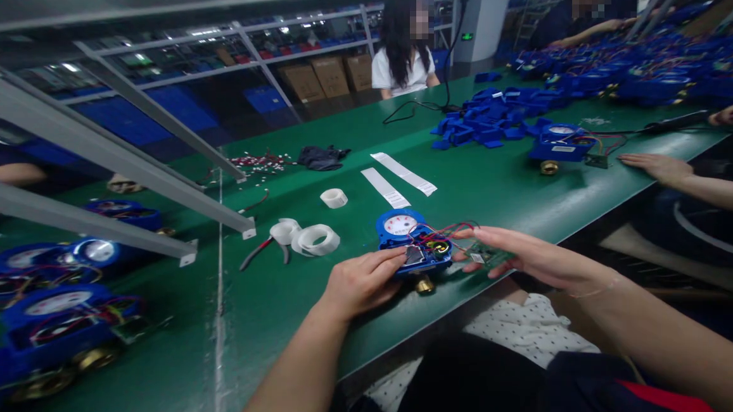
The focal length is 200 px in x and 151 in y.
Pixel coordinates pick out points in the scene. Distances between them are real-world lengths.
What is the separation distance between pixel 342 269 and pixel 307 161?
537 millimetres

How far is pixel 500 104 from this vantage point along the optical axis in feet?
2.156

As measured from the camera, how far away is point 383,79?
47.95 inches

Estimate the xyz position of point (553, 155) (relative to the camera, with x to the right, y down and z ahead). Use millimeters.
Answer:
(450, -162, 406)

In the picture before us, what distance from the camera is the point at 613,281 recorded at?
166 millimetres

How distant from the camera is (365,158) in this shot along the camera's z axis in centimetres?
69.5

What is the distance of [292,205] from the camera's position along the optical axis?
0.600 meters

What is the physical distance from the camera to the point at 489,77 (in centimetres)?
100.5

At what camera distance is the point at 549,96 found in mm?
644

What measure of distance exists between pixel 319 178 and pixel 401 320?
549 millimetres

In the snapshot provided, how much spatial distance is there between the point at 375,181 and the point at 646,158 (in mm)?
693

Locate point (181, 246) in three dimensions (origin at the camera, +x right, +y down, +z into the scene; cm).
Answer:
(-46.8, 13.5, 59.1)

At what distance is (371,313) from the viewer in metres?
0.304

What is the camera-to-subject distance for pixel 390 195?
515mm

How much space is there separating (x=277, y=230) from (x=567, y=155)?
2.348 feet

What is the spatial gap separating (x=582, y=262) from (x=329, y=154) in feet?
2.287

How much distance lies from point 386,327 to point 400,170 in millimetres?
483

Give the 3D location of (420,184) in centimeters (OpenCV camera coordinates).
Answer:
(14.7, -7.7, 51.2)

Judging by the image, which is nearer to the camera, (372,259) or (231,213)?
(372,259)
